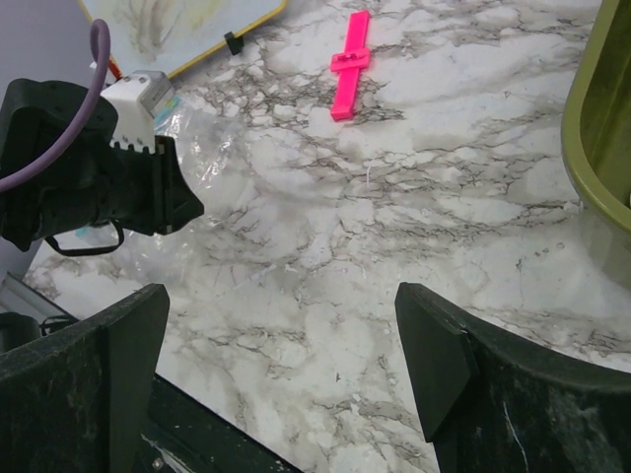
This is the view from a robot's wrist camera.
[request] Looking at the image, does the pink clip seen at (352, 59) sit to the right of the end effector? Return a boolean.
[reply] True
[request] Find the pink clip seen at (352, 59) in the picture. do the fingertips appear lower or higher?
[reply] The fingertips are lower in the picture.
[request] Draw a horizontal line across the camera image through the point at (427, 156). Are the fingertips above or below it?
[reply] The fingertips appear below the point at (427, 156) in the camera image.
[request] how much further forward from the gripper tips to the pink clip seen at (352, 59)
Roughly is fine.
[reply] 42 centimeters ahead.
